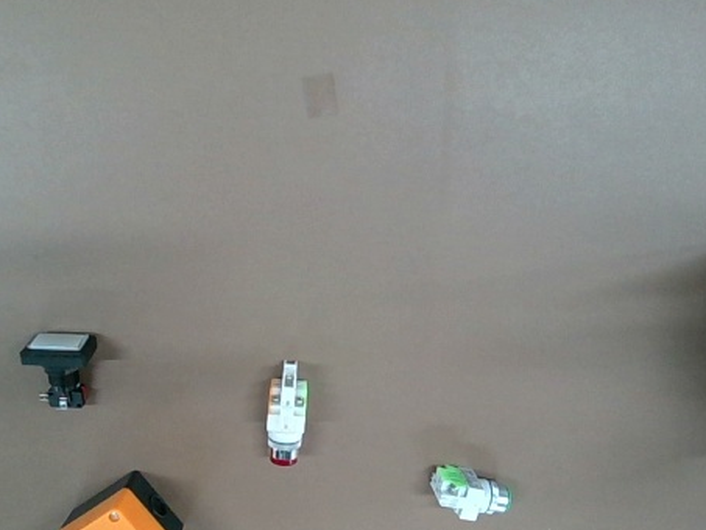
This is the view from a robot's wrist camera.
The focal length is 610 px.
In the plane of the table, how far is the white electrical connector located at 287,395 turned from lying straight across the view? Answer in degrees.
89°.

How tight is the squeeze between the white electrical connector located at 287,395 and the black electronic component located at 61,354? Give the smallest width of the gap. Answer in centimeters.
14.0 cm.

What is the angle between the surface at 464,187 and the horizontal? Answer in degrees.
0°.

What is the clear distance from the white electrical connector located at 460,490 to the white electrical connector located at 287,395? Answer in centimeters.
11.9 cm.

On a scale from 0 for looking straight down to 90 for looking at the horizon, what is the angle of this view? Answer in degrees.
11°.

